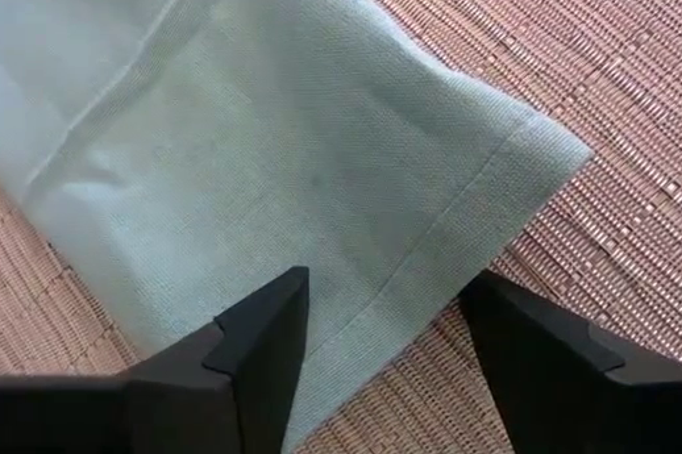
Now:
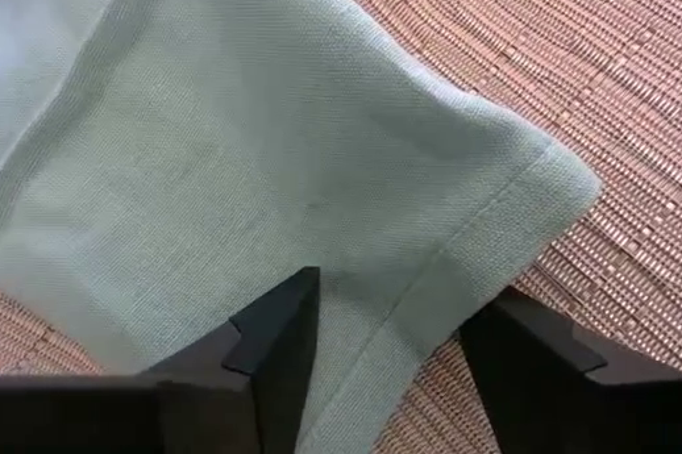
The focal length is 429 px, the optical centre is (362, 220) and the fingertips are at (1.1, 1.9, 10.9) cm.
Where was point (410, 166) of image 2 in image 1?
[402, 141]
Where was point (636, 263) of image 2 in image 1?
[612, 261]
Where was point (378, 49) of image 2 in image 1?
[378, 30]
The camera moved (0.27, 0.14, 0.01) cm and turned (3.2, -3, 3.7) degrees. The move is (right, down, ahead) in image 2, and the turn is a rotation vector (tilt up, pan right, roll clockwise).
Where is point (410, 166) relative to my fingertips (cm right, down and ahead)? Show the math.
In image 1: (402, 141)
Lens distortion: small
Without the rotation = (402, 141) rotated by (-3.2, 3, -3.7) degrees = (420, 162)
Disparity in x = 420 − 410 = 10 px
Pixels from centre = 420 − 362 = 58 px
Depth = (focal length × move right − pixels from centre × move ahead) / disparity = (429 × 0.27 − 58 × 0.01) / 10 = (115.83 − 0.58) / 10 = 115.25 / 10 = 11.5 cm
Right of the camera = (x − centre x) × depth / focal length = (410 − 362) × 11.5 / 429 = 1.3 cm
Down from the camera = (y − centre y) × depth / focal length = (166 − 220) × 11.5 / 429 = -1.4 cm
Offset = (right, down, depth) − fingertips = (1.3, -1.4, 11.5) − (1.1, 1.9, 10.9) = (0.2, -3.3, 0.6) cm
Would closing now pinch that exact spot? no
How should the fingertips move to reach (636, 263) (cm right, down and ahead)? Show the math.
In image 1: (612, 261)
Lens distortion: small, but the parallax is too slight for a reliable depth
Estimated depth ≈ 10.3 cm
Right of the camera = (x − centre x) × depth / focal length = (636 − 362) × 10.3 / 429 = 6.6 cm
Down from the camera = (y − centre y) × depth / focal length = (263 − 220) × 10.3 / 429 = 1.0 cm
Offset = (right, down, depth) − fingertips = (6.6, 1.0, 10.3) − (1.1, 1.9, 10.9) = (5.5, -0.9, -0.6) cm
Would closing now pinch that exact spot? no
